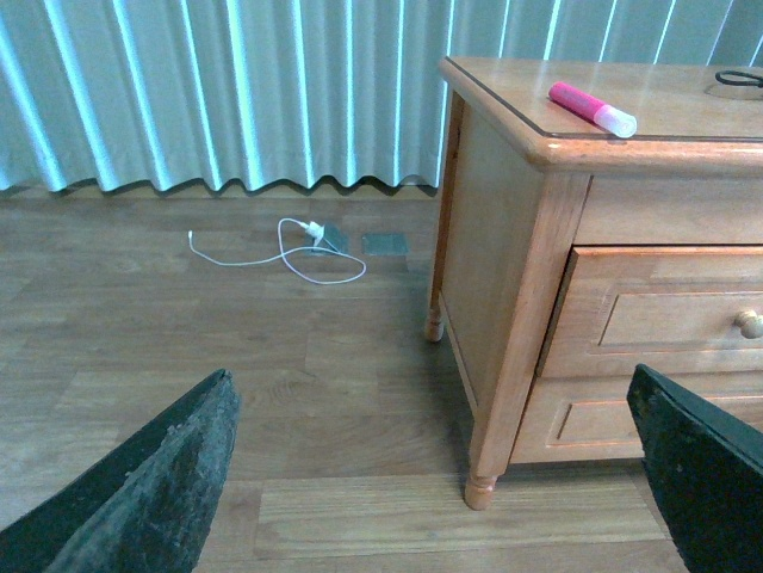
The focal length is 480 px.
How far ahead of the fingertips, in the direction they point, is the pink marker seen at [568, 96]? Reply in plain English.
Moving straight along its axis, the tool tip reaches the level of the pink marker seen at [568, 96] after 366 millimetres.
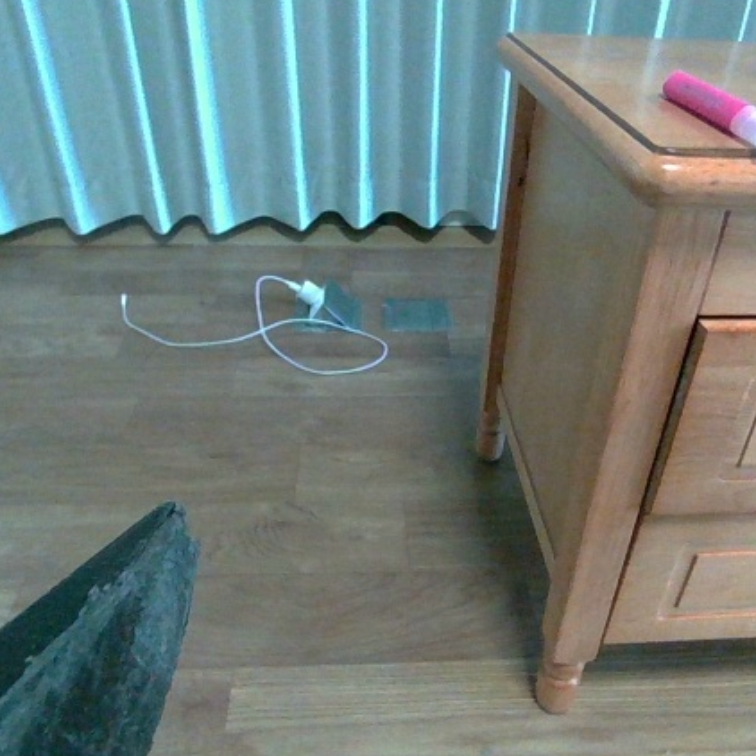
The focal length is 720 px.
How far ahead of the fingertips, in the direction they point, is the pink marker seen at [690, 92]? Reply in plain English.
Moving straight along its axis, the tool tip reaches the level of the pink marker seen at [690, 92] after 367 millimetres.
